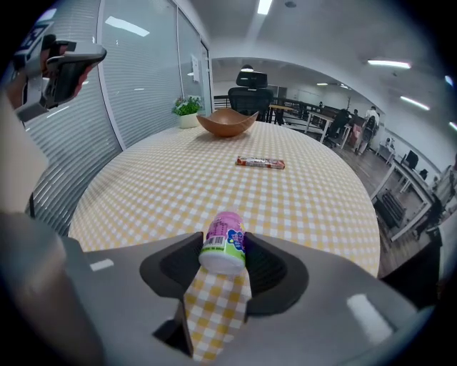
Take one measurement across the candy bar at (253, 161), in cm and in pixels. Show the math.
Real span ≈ 11.7 cm
Endpoints: (236, 160), (284, 164)
Apparent span = √((284 − 236)² + (164 − 160)²) = 48 px
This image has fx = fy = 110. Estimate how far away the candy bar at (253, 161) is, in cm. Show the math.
Depth = focal length × real span ÷ apparent span = 110 × 11.7 ÷ 48 = 26.8 cm
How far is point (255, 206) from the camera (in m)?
0.171
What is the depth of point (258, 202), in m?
0.176
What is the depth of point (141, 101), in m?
0.585
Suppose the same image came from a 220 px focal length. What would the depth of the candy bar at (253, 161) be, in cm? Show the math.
Depth = focal length × real span ÷ apparent span = 220 × 11.7 ÷ 48 = 53.6 cm
